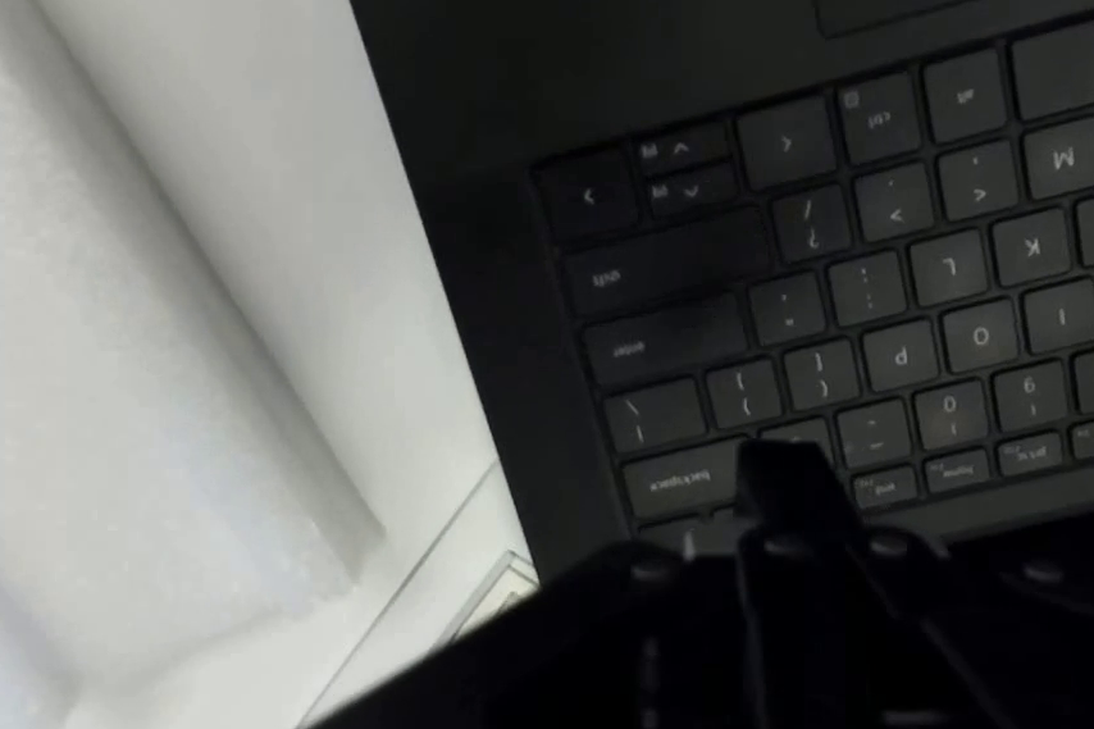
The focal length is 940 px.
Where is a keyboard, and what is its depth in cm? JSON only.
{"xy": [980, 336], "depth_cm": 22.7}
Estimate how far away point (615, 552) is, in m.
0.123
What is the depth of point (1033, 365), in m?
0.230
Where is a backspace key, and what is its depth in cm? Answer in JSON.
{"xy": [683, 478], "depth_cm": 23.9}
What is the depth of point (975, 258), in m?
0.221
